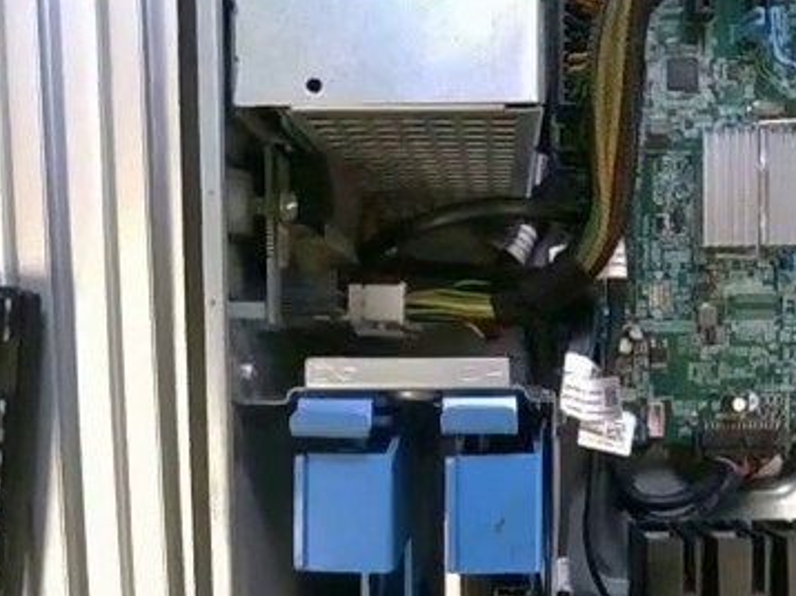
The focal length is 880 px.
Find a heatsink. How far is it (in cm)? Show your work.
Location: (763, 174)
Edges: (763, 125), (763, 247)
Size in pixels = 247 - 125 = 122 px
Physical size ≈ 4.4 cm
Distance = focal length * physical size / size in pixels = 880 * 4.4 / 122 = 31.7 cm
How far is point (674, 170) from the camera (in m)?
0.323
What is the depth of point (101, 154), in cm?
34.3
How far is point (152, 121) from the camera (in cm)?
34.3
